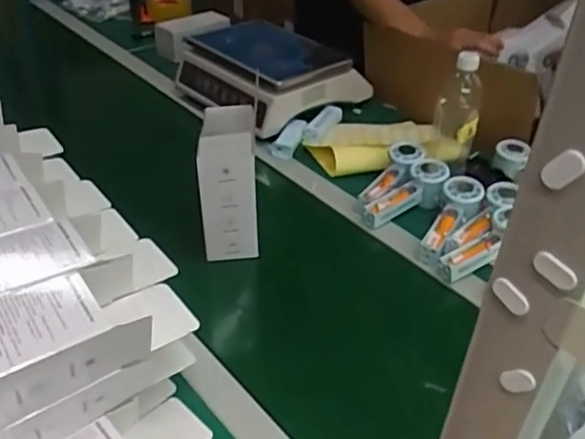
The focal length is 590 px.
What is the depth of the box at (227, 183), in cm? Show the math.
Endpoints: (224, 106), (229, 260)
Physical size ≈ 20.8 cm
Size in the image = √((229 - 224)² + (260 - 106)²) = 154 px
Distance from the camera = focal length · physical size / size in the image = 590 · 20.8 / 154 = 79.7 cm
